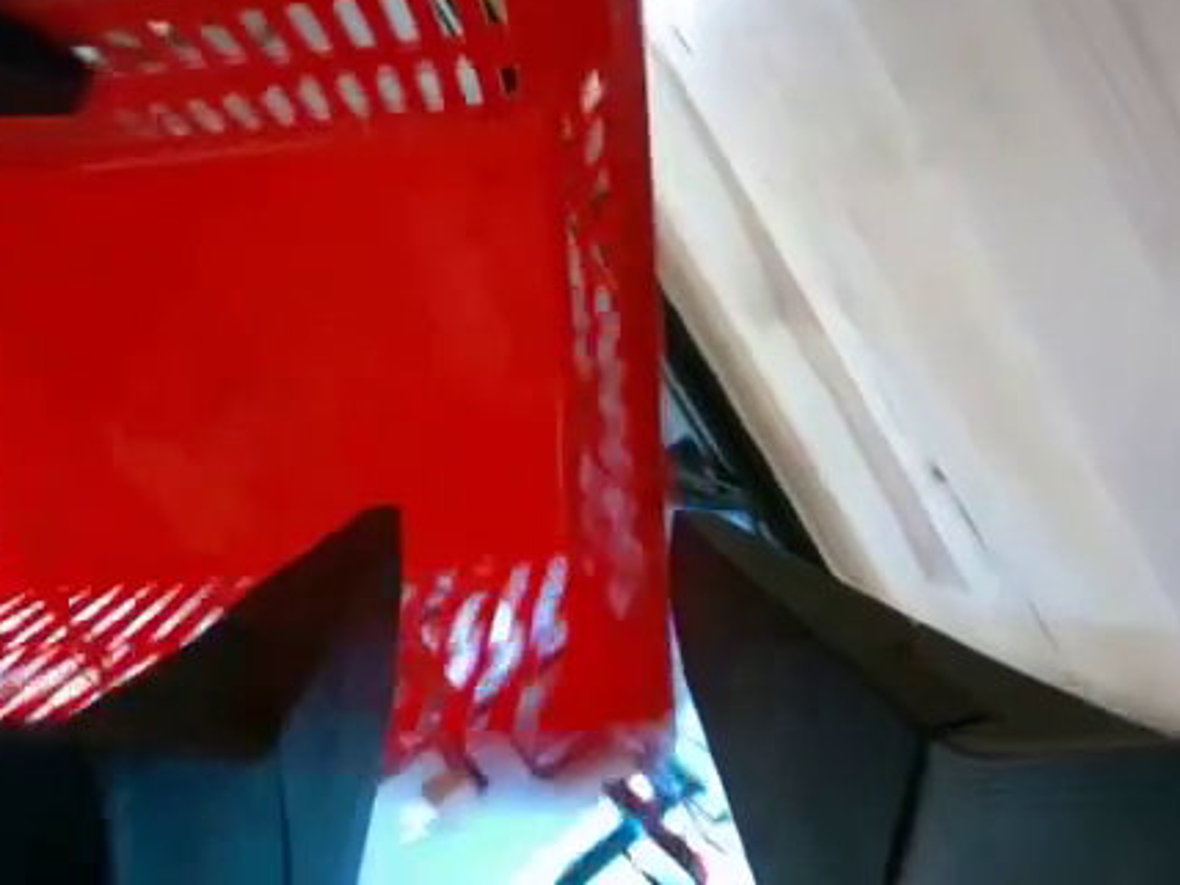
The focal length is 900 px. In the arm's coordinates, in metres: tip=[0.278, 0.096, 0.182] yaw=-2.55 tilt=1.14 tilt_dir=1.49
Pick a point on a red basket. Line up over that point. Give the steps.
Red basket: pixel (130, 332)
Going straight down, the gripper lands: right of the picture
Offset right in the picture ≈ -0.107 m
Offset up in the picture ≈ -0.069 m
Picture right, in the arm's axes = (cos(yaw), sin(yaw)) = (cos(-2.55), sin(-2.55)) = (-0.830, -0.558)
Picture up, in the arm's axes = (-sin(yaw), cos(yaw)) = (0.558, -0.830)
Move = offset right * picture right + offset up * picture up = -0.107 * (-0.830, -0.558) + (-0.069) * (0.558, -0.830) = (0.050, 0.117) m
Goal = tip + move = (0.278, 0.096) + (0.050, 0.117) = (0.328, 0.213) m
Length of the move = sqrt(0.050^2 + 0.117^2) = 0.127 m
Already lined up (within 0.02 m)? 0.127 >= 0.02, so no
